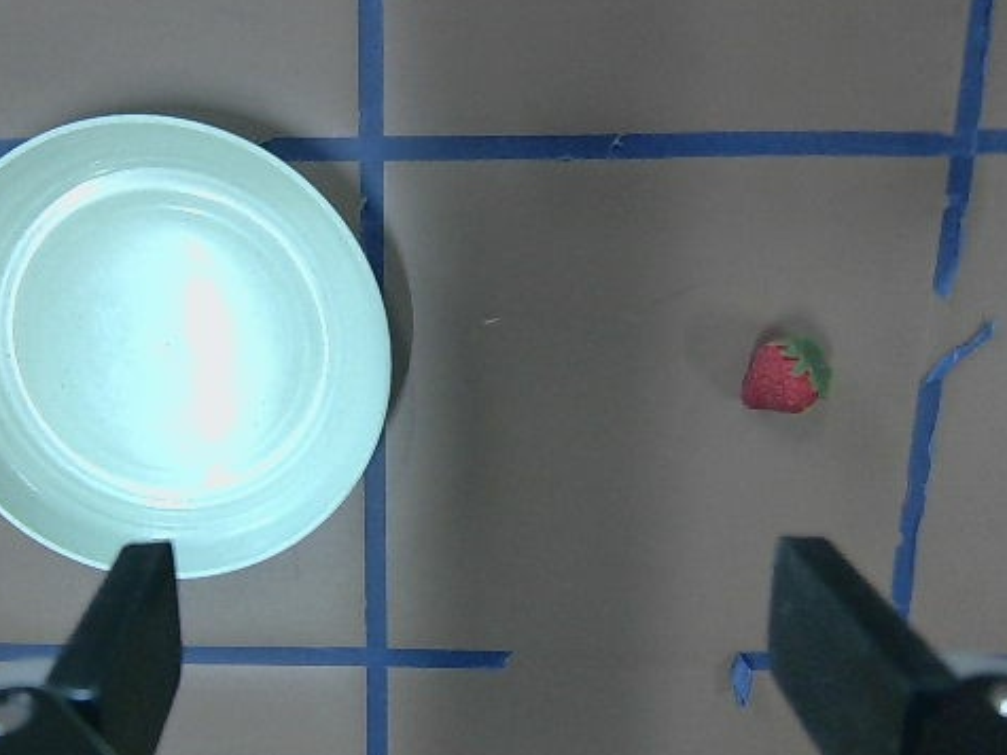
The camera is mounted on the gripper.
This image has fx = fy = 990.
Q1. Find the true width of the strawberry @ (787,380). Tell me briefly.
A1. About 32 mm across.

Q2. Find the distance between the plate @ (155,329) and the camera. Tell me briefly.
A2. Maybe 423 mm.

